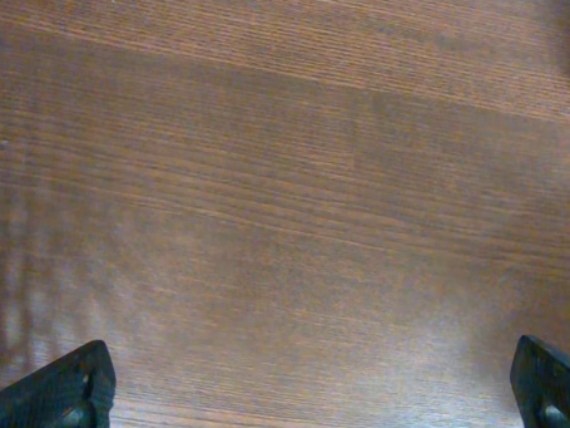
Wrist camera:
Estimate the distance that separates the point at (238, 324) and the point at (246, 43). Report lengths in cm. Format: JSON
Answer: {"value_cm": 20}
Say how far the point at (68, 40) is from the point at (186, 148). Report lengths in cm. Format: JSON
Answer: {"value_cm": 11}
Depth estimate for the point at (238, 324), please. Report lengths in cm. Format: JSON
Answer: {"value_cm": 30}
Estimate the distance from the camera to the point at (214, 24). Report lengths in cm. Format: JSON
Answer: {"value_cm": 28}
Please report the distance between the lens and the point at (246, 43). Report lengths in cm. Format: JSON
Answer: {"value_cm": 28}
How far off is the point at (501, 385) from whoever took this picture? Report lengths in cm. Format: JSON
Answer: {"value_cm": 28}
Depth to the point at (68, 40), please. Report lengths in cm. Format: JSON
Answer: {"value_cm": 29}
